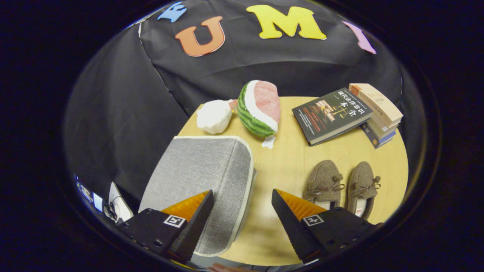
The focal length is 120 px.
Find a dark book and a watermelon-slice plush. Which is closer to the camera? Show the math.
Dark book: pixel (337, 112), depth: about 30.3 cm
Watermelon-slice plush: pixel (259, 107), depth: about 36.0 cm
Comparison: 30.3 < 36.0
Closer: dark book
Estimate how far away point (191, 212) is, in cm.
8.1
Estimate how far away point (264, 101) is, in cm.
36.7
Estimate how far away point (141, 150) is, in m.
0.68
